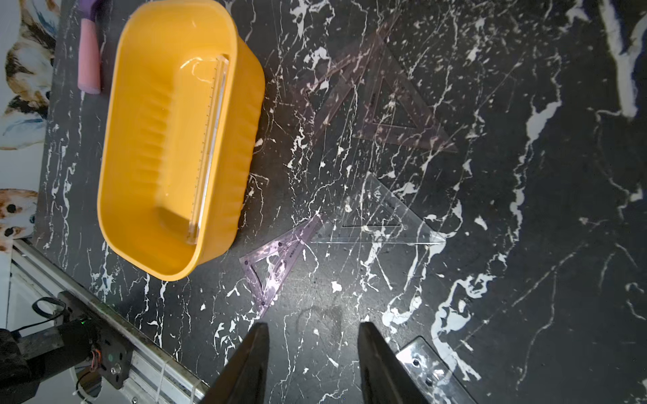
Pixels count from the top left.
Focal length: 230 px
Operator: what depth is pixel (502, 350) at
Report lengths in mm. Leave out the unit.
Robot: 180
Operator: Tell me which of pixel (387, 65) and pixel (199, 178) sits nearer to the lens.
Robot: pixel (387, 65)
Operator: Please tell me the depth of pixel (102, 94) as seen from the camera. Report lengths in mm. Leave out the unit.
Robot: 376
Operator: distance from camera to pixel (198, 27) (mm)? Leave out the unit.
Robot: 255
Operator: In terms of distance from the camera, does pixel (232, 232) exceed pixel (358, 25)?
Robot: Yes.
